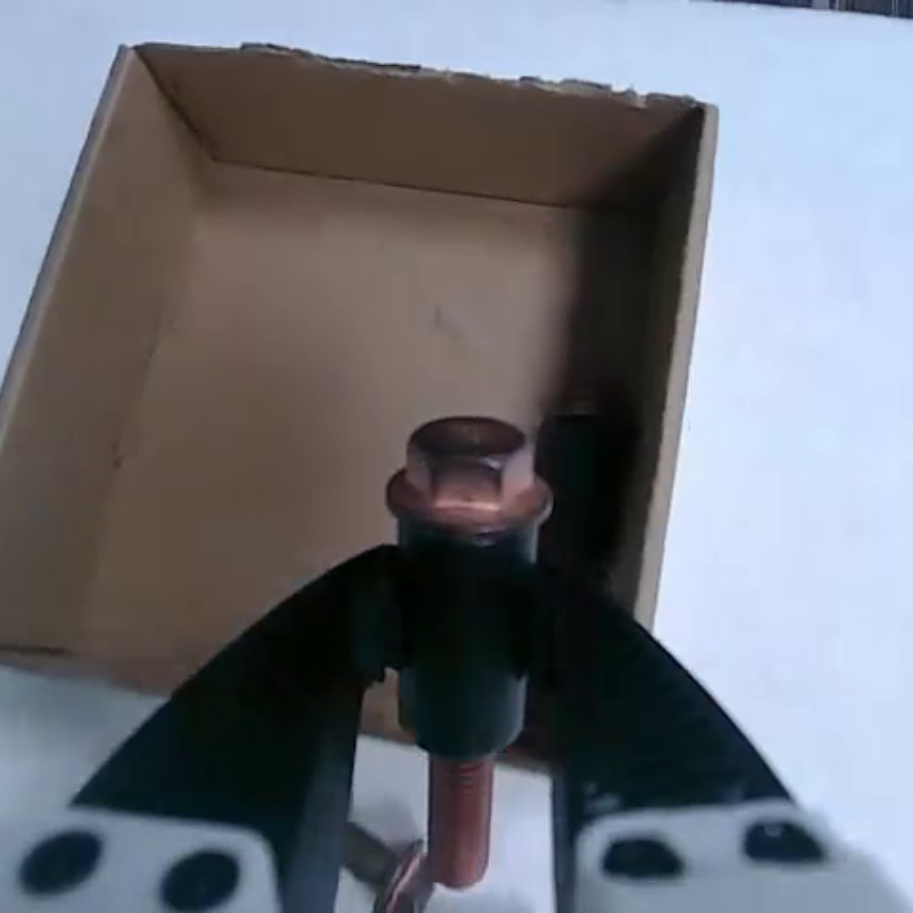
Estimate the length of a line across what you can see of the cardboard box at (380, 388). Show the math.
True span ≈ 15.4 cm
Edges: (17, 342), (679, 426)
Apparent span = sqrt((679 - 17)^2 + (426 - 342)^2) = 667 px
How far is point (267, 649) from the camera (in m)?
0.11
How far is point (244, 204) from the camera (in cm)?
26.4
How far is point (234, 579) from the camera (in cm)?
23.2
